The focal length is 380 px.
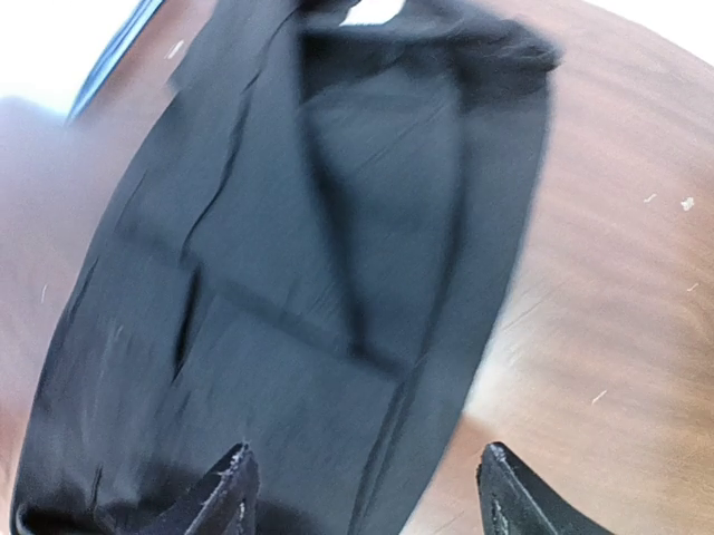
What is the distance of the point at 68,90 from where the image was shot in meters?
0.259

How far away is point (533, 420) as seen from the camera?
0.165 meters

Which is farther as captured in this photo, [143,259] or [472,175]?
[143,259]

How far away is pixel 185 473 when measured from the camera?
174mm

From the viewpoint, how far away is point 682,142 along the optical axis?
180mm

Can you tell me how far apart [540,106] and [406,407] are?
188mm

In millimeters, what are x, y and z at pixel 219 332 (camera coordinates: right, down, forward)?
(-76, 36, 189)

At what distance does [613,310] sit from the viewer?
0.555 ft

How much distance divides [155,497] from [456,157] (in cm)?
25.8

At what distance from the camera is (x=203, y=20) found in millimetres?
269

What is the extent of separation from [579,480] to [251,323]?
0.192m

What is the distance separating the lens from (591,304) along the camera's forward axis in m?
0.172

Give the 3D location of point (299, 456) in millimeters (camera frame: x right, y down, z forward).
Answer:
(-31, 95, 171)

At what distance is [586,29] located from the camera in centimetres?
20.9

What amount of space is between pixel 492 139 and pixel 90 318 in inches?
10.89

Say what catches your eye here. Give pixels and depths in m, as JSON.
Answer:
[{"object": "cloth", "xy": [301, 279], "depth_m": 0.182}]

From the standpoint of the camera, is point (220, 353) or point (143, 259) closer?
point (220, 353)

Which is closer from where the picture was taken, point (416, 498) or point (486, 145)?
point (416, 498)
